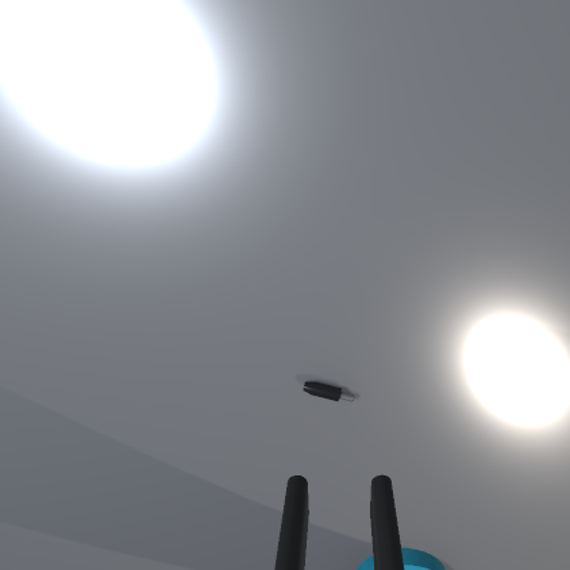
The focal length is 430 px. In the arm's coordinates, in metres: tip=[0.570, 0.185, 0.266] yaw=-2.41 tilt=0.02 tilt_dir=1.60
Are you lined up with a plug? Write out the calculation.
Plug: pixel (327, 391)
Spot straight below the gripper: (344, 266)
Gap right in the image ≈ -0.011 m
Gap up in the image ≈ -0.091 m
Image right, in the arm's axes = (cos(yaw), sin(yaw)) = (cos(-2.41), sin(-2.41)) = (-0.744, -0.668)
Image up, in the arm's axes = (-sin(yaw), cos(yaw)) = (0.668, -0.744)
Move = gap right × image right + gap up × image up = -0.011 × (-0.744, -0.668) + (-0.091) × (0.668, -0.744) = (-0.053, 0.075) m
New position = tip + move = (0.570, 0.185) + (-0.053, 0.075) = (0.517, 0.260) m
Distance to move = √((-0.053)² + 0.075²) = 0.092 m
Lined up (within 0.02 m)? 0.092 ≥ 0.02, so no
